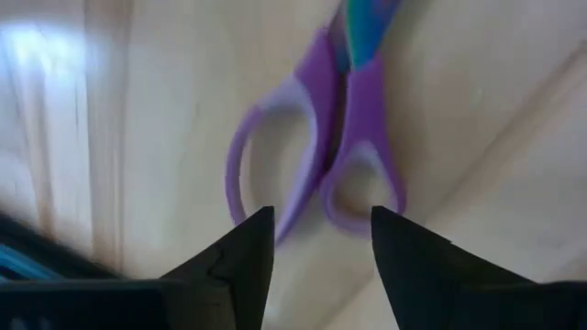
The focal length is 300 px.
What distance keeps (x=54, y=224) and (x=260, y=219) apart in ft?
0.652

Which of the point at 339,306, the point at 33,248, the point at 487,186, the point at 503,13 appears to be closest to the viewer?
the point at 503,13

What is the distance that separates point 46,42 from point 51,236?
0.152 metres

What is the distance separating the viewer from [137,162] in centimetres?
15.5

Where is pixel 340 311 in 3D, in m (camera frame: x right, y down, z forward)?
(0.025, 0.082, 0.169)

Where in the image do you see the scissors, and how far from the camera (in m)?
(315,157), 0.119 m

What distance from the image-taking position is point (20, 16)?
13.0cm

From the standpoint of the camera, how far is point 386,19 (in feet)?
0.296

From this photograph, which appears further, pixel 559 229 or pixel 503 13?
pixel 559 229

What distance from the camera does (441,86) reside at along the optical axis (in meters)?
0.097

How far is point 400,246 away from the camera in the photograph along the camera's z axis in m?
0.082

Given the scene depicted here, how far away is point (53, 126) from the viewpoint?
0.521 feet

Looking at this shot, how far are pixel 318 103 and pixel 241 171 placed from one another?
0.171ft

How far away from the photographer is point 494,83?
0.304 ft

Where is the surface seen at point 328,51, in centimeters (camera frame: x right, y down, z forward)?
(1.1, -3.9, 10.0)

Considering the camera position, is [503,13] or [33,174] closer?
[503,13]

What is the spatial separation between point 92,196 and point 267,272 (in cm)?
14.8

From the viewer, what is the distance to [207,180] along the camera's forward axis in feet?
0.484
